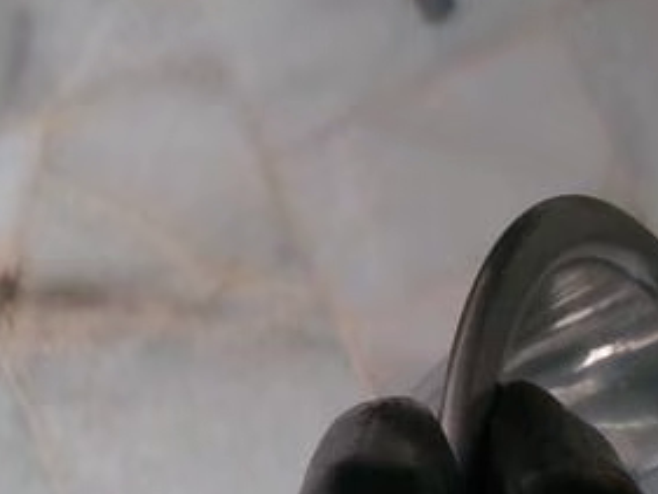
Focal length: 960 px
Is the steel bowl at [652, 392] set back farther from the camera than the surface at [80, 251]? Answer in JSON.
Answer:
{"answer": false}
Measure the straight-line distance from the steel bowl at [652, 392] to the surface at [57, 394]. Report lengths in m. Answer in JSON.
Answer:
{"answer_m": 0.624}
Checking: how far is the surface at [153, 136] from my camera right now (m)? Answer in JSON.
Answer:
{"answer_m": 0.797}
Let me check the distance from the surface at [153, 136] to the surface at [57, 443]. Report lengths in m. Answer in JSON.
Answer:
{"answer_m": 0.258}
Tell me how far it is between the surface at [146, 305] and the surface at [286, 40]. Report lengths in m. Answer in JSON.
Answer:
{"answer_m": 0.256}
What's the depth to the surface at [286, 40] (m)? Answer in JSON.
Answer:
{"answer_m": 0.829}
